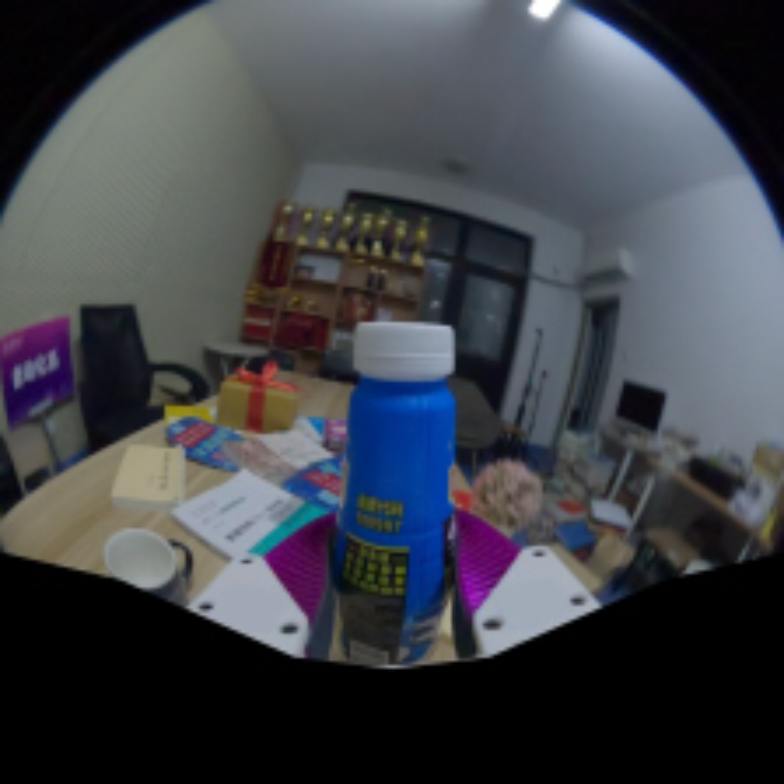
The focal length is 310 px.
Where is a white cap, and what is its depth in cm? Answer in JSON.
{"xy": [404, 351], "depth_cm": 8.5}
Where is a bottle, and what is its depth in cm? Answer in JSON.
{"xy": [397, 491], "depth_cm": 8.6}
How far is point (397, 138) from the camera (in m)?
2.276
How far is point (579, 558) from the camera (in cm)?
135.7
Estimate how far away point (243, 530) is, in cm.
35.7
